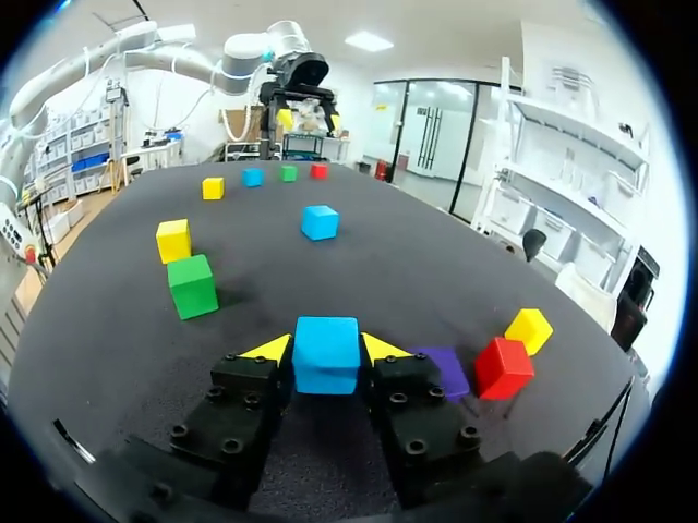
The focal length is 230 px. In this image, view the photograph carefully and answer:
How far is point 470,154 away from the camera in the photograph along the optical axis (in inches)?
113.77

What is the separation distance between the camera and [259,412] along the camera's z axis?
52 millimetres

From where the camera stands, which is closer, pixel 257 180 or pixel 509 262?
pixel 509 262

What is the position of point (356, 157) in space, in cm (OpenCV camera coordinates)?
(51.4, -216.5, 488.7)

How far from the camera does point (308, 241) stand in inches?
9.89

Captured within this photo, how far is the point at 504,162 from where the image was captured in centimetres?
107.3

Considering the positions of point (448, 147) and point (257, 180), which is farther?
point (448, 147)

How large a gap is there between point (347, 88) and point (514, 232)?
4.507 meters

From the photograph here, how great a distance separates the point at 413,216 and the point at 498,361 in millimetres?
328

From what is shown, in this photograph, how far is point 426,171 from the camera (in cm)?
374.8

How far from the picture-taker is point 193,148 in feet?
10.423

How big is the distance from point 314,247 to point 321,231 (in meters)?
0.022

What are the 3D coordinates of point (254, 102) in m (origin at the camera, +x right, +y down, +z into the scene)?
(-1.374, -2.631, 3.241)

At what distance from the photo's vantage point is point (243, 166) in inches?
22.87

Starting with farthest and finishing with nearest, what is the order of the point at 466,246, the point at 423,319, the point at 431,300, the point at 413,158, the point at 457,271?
the point at 413,158
the point at 466,246
the point at 457,271
the point at 431,300
the point at 423,319

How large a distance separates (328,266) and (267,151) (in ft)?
8.375

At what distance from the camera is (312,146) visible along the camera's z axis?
4.145 metres
